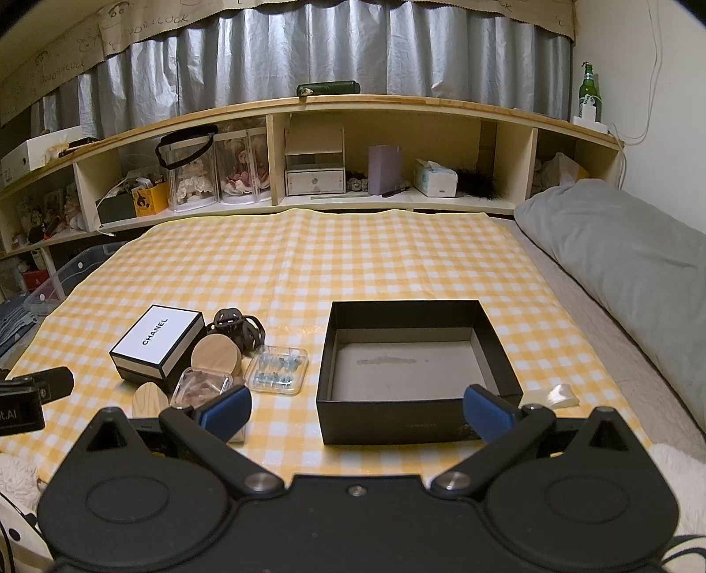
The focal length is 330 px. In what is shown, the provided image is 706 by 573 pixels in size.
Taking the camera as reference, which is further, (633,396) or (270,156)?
(270,156)

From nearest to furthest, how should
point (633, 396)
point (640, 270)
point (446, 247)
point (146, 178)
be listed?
point (633, 396), point (640, 270), point (446, 247), point (146, 178)

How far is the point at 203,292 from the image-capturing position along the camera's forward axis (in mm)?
537

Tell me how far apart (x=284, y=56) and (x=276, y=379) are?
1.012m

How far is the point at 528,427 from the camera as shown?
0.074 meters

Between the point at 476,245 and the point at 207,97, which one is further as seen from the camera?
the point at 207,97

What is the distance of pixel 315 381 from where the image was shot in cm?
39.1

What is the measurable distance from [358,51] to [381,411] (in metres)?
1.051

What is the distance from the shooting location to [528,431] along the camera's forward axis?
0.072 metres

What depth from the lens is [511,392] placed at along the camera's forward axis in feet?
0.979

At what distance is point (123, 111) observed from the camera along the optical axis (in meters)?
0.842

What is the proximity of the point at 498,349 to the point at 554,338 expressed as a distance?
0.586ft

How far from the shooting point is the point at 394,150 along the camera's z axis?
2.748ft

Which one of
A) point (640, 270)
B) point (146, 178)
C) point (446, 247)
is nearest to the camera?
point (640, 270)

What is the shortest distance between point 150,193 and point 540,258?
1.081 metres

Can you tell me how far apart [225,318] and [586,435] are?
0.428m

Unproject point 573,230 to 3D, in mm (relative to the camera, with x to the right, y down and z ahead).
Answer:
(465, -166, 591)

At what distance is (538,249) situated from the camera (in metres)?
0.685

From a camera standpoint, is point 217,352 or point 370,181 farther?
point 370,181

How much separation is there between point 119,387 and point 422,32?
121.7cm

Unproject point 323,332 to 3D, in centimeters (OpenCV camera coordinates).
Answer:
(-5.3, 3.8, 47.2)

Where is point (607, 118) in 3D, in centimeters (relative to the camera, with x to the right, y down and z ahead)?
(81.1, -61.7, 70.6)

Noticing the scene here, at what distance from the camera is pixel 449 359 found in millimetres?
416
